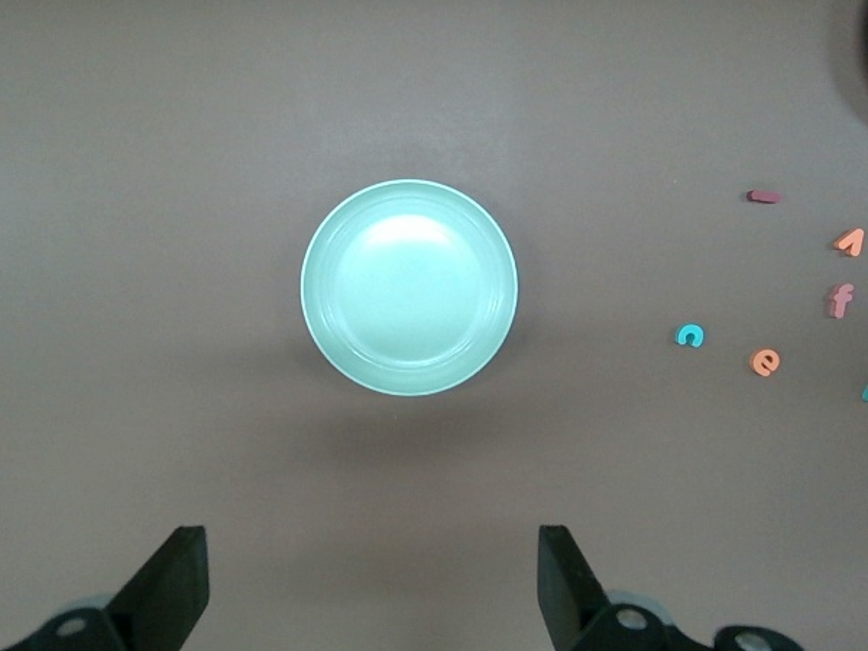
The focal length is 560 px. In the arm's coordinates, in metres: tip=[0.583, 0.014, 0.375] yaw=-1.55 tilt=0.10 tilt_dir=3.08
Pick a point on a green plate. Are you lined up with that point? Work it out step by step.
Green plate: at (408, 288)
Going straight down, the gripper lands at: (401, 317)
Offset right in the picture ≈ 0.008 m
Offset up in the picture ≈ 0.027 m
Picture right, in the arm's axes = (cos(yaw), sin(yaw)) = (cos(-1.55), sin(-1.55)) = (0.021, -1.000)
Picture up, in the arm's axes = (-sin(yaw), cos(yaw)) = (1.000, 0.021)
Move = offset right * picture right + offset up * picture up = 0.008 * (0.021, -1.000) + 0.027 * (1.000, 0.021) = (0.027, -0.007) m
New position = tip + move = (0.583, 0.014) + (0.027, -0.007) = (0.610, 0.007) m
Length of the move = sqrt(0.027^2 + (-0.007)^2) = 0.028 m
Lined up (within 0.02 m)? 0.028 >= 0.02, so no
